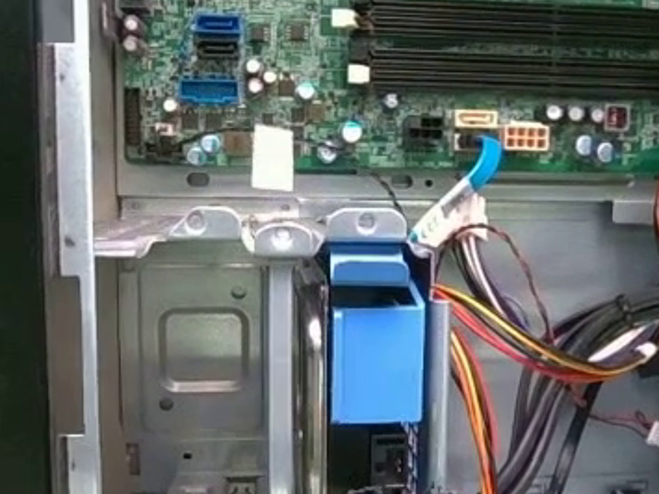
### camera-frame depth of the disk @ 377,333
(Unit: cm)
Roughly 16 cm from the viewpoint.

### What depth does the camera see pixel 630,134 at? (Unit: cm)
Roughly 31 cm.

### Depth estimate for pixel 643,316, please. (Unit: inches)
Looks like 11 in.

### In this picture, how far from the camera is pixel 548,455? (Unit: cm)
33 cm or so.

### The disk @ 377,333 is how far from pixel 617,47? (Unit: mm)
Just about 208 mm.

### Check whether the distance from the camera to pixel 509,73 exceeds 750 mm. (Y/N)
N

